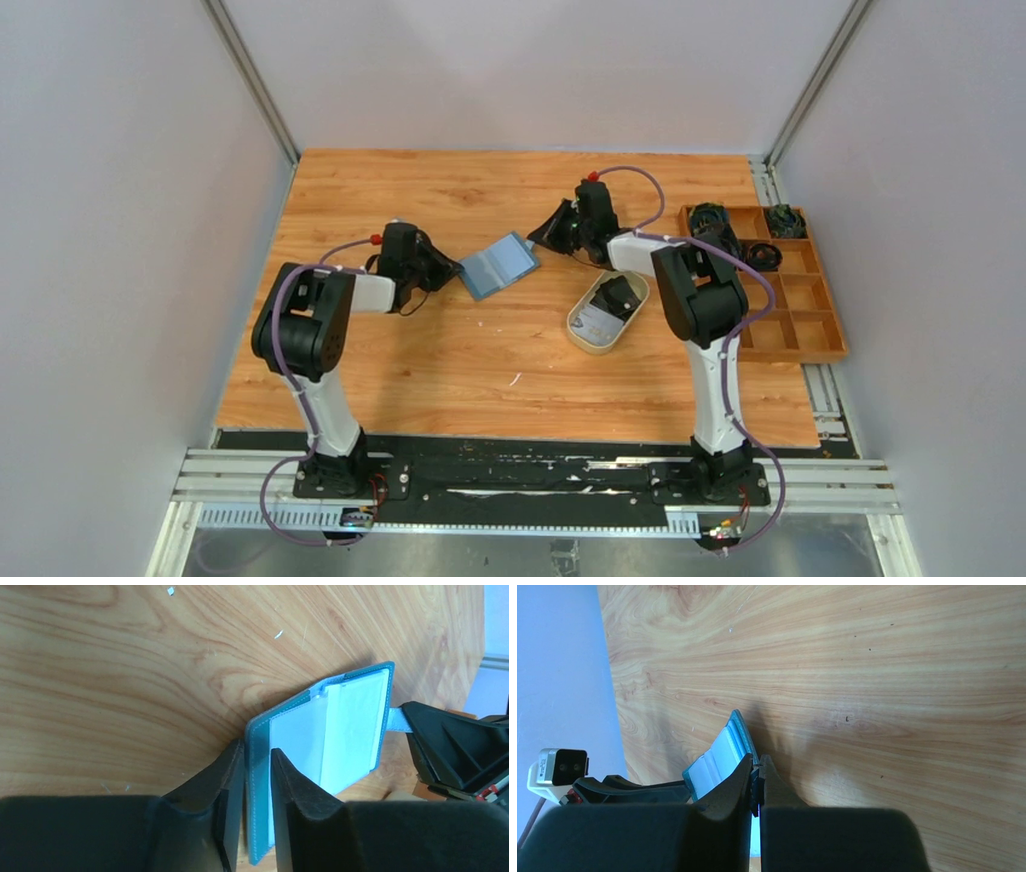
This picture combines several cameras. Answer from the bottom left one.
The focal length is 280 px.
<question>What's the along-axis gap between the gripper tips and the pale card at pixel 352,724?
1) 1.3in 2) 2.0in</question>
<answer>2</answer>
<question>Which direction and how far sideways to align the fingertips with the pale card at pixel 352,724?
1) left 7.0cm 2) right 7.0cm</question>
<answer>2</answer>
